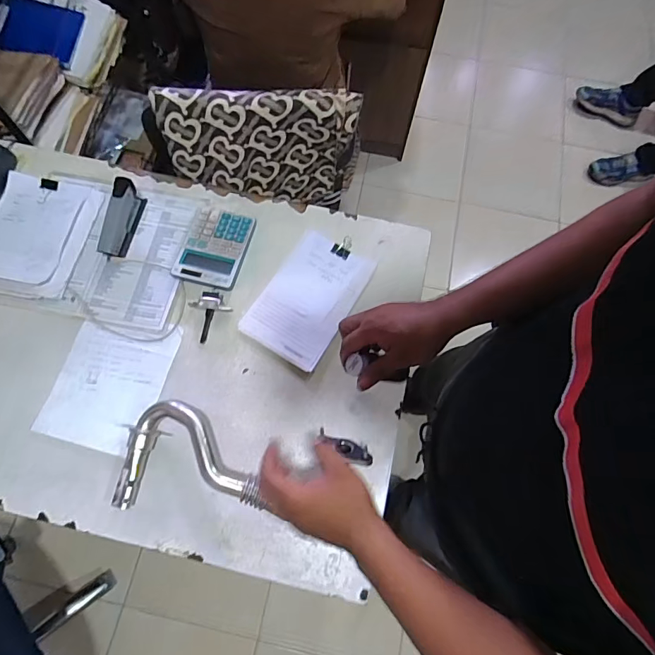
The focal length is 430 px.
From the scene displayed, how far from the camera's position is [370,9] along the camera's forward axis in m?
0.874

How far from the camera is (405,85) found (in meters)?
1.434

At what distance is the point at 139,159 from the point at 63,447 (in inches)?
38.80

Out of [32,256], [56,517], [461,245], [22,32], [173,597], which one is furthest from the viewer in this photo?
[461,245]

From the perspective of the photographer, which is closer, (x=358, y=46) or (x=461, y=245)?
(x=358, y=46)

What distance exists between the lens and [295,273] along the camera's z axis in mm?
729

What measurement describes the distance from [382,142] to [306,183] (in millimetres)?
921

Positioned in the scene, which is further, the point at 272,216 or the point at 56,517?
the point at 272,216

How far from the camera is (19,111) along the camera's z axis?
91.5 cm

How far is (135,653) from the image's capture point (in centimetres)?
141.0

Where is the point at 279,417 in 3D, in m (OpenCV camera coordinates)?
(-0.075, 0.140, 0.661)

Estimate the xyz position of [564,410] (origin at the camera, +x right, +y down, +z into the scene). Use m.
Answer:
(0.158, 0.055, 0.285)

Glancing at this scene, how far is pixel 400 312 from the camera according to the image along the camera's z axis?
0.497m

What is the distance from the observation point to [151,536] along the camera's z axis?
60.4cm

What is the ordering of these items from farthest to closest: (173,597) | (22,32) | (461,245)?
(461,245)
(173,597)
(22,32)

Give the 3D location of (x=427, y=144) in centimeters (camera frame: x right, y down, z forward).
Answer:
(41.2, -75.5, 175.6)

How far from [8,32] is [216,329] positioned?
0.965 m

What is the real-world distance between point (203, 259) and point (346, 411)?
1.178 ft

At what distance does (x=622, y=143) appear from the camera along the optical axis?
1.696 m

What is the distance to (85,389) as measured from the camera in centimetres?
66.8

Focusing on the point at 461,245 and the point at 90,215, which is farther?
the point at 461,245

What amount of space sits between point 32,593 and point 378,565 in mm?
1295

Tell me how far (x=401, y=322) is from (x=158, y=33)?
1.334 meters
